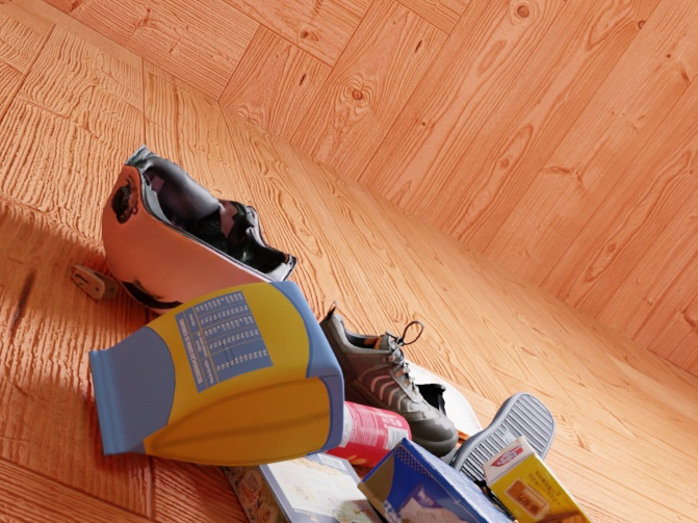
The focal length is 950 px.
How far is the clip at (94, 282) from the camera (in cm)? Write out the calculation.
Edges: (70, 271), (118, 292)
True span across the line of sight ≈ 5.9 cm
Span in the image = √((118 - 70)² + (292 - 271)²) = 52 px
Depth = focal length × true span / span in the image = 950 × 5.9 / 52 = 107.8 cm
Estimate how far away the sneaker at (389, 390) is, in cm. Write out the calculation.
Edges: (331, 308), (448, 454)
True span across the line of sight ≈ 22.7 cm
Span in the image = √((448 - 331)² + (454 - 308)²) = 187 px
Depth = focal length × true span / span in the image = 950 × 22.7 / 187 = 115.3 cm
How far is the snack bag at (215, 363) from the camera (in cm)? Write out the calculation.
Edges: (90, 372), (342, 374)
True span across the line of sight ≈ 22.4 cm
Span in the image = √((342 - 90)² + (374 - 372)²) = 252 px
Depth = focal length × true span / span in the image = 950 × 22.4 / 252 = 84.4 cm
